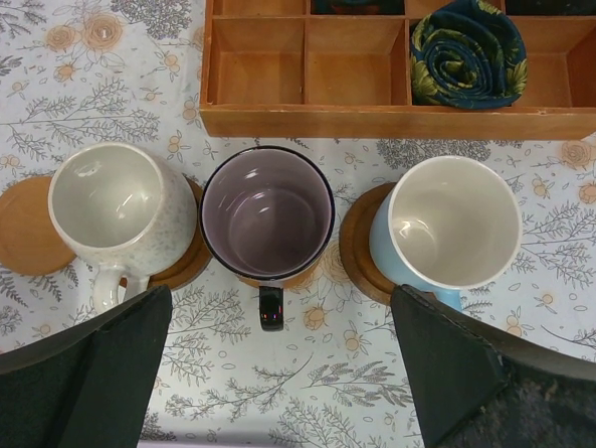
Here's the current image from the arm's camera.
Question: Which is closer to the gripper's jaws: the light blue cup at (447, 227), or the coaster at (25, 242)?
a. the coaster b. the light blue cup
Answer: b.

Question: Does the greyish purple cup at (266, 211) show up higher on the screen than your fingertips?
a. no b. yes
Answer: b.

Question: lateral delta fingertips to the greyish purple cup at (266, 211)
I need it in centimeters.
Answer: 1.4 centimetres left.

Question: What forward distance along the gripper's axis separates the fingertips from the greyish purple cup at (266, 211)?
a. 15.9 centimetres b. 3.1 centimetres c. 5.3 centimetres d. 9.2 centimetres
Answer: a.

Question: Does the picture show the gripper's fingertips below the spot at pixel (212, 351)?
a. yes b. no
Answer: b.

